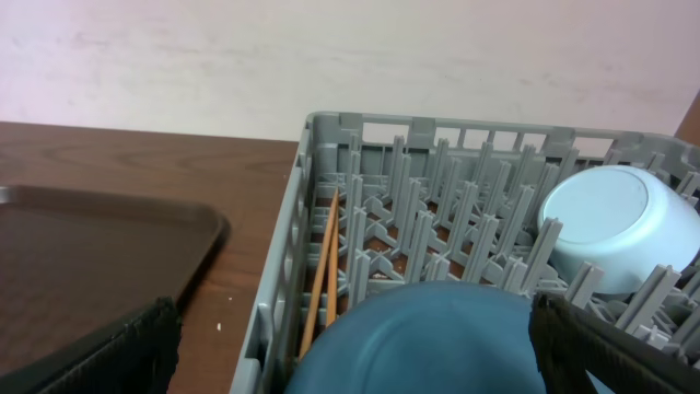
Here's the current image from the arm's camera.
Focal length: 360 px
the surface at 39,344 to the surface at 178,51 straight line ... 17 in.
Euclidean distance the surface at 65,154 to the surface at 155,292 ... 14 in.
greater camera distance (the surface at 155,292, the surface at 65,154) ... The surface at 65,154.
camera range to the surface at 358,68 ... 21 in.
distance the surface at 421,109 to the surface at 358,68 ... 5 in.
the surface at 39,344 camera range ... 10 in.
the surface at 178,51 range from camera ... 21 in.
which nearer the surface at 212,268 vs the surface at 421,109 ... The surface at 212,268.
